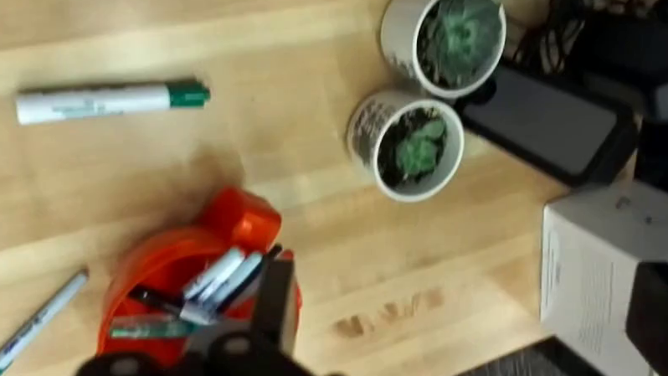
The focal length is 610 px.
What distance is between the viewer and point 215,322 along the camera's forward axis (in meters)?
0.434

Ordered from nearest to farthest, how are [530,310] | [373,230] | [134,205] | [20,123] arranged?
[20,123] → [134,205] → [373,230] → [530,310]

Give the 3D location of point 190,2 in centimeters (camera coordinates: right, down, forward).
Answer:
(-9.4, -12.2, 41.3)

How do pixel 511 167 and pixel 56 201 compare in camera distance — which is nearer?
pixel 56 201

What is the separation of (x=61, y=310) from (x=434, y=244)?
1.053 ft

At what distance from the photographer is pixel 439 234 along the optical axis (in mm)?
571

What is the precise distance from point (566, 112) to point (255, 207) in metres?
0.234

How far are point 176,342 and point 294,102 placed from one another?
19.6 cm

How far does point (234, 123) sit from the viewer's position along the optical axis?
1.491ft

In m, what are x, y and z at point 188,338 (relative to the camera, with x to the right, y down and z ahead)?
(-0.103, 0.107, 0.435)

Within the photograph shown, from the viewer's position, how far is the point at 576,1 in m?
0.522

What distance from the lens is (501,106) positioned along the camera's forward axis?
0.491 meters

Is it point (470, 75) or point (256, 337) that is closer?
point (256, 337)

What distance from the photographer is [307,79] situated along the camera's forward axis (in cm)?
46.5

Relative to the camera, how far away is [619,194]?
0.620 metres

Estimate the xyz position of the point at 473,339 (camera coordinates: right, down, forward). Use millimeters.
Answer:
(148, 161, 640)

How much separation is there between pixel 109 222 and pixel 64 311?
2.99 inches

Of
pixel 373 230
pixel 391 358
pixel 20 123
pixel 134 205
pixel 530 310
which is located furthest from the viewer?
pixel 530 310

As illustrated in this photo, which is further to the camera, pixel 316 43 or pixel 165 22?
pixel 316 43

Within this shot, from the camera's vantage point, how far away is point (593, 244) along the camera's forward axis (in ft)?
1.844

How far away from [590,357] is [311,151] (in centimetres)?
36.4

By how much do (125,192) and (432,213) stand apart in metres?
0.267

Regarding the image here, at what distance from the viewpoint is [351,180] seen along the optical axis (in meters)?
0.512
